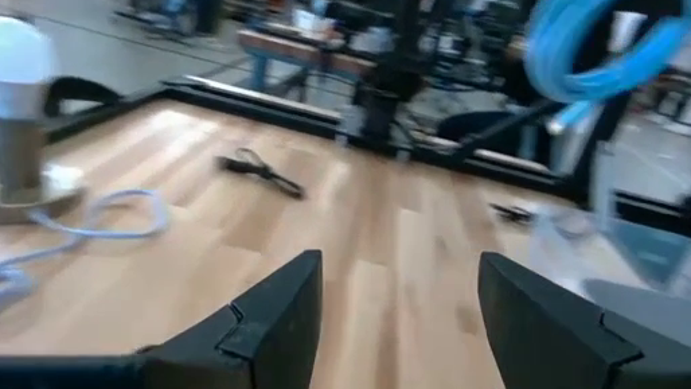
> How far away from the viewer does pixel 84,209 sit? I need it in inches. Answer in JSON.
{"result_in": 16.3}
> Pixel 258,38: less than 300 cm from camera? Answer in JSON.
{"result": true}
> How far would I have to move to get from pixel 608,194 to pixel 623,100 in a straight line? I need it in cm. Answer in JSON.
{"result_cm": 15.2}
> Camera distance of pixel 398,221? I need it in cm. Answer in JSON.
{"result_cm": 53.6}
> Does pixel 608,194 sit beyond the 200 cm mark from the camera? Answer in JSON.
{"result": false}
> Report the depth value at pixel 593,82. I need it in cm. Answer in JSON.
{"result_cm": 31.4}
